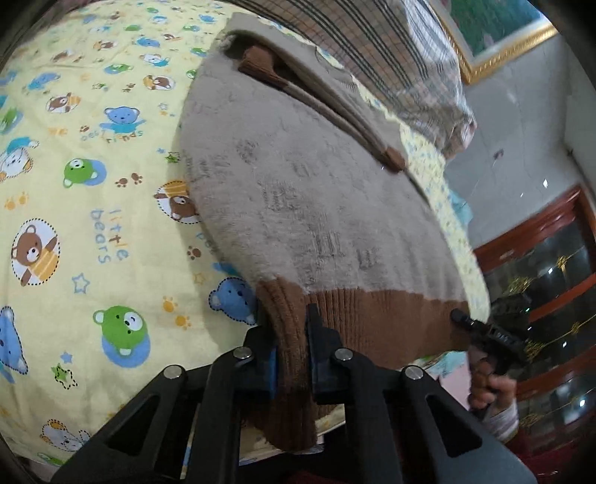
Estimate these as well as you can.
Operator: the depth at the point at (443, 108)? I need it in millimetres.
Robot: 667
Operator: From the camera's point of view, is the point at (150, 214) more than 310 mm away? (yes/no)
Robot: no
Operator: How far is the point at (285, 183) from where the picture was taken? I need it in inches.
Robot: 7.0
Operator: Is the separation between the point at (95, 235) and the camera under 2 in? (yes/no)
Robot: no
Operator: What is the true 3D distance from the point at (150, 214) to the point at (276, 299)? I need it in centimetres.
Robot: 10.0
